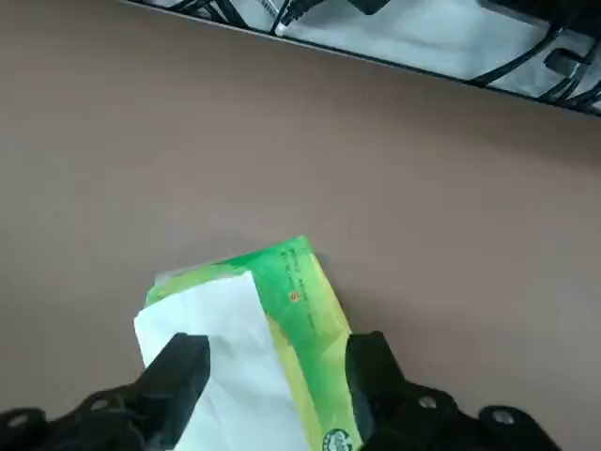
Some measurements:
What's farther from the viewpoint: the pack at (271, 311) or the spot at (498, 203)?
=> The spot at (498, 203).
